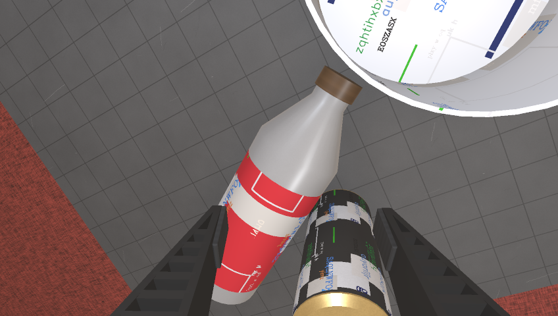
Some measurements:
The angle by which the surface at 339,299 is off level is 45 degrees.
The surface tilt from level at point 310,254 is 90 degrees.
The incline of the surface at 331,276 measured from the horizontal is 90 degrees.
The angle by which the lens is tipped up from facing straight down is 21 degrees.
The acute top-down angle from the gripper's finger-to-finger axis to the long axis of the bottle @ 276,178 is 62 degrees.
